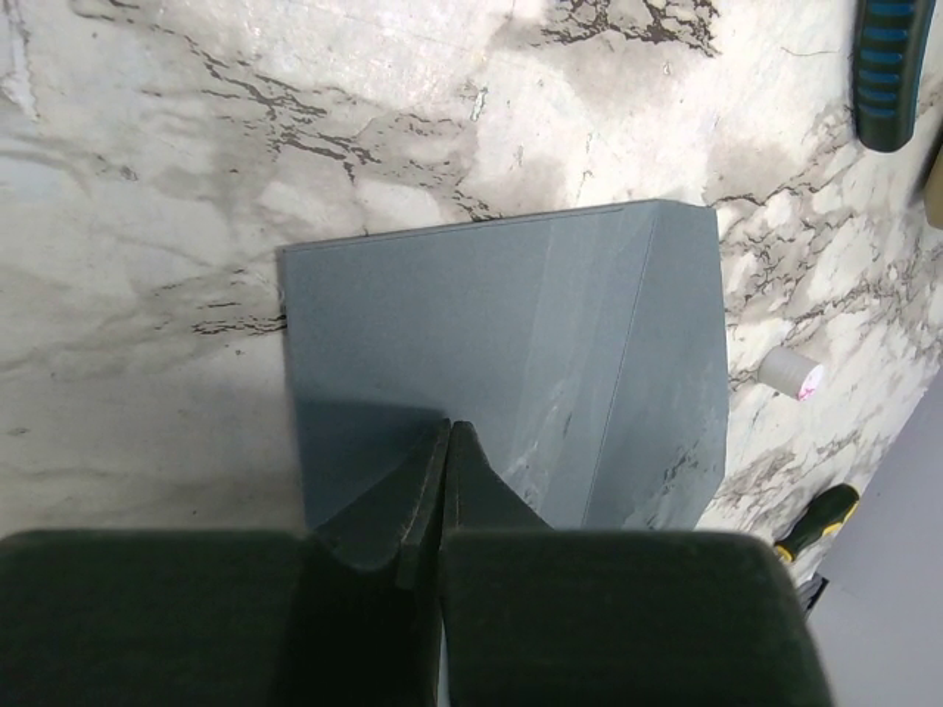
**I'm about to grab the small white cap. How wide is it in centimeters? Roughly is fine.**
roughly 3 centimetres

**Give me the range from the camera to the small white cap. Use centimeters. Roughly is fine.**
roughly 26 centimetres

